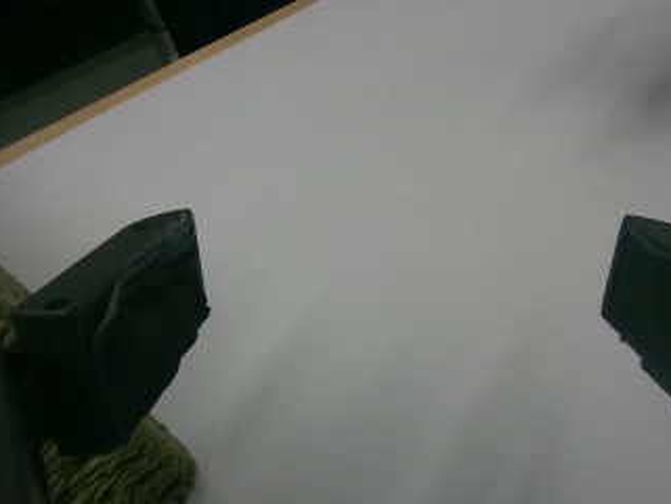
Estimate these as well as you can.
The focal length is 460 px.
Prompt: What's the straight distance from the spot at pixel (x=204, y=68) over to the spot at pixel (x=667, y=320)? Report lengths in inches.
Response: 18.3 in

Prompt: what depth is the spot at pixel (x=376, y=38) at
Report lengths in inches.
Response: 16.7 in

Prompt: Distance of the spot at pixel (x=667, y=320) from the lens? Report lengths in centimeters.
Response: 7.2 cm

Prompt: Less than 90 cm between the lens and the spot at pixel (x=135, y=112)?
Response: Yep

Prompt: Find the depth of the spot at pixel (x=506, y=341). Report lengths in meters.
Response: 0.162 m

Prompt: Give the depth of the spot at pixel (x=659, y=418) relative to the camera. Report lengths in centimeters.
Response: 13.0 cm

